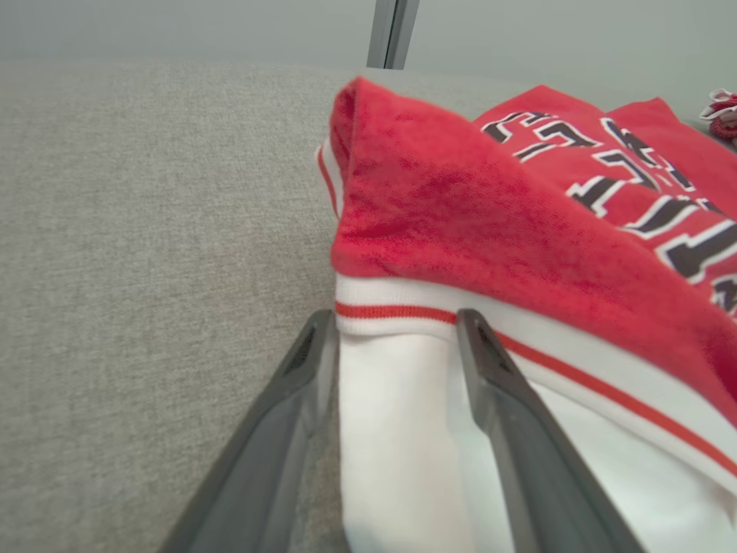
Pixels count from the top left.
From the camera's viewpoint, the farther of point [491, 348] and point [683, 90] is point [683, 90].
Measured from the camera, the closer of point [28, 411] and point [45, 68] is point [28, 411].
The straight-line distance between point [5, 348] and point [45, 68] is 190 millimeters.
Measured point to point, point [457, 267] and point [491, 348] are 23 millimeters apart.
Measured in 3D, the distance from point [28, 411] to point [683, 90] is 1130 millimeters.
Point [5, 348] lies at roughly 108 millimeters from the camera.
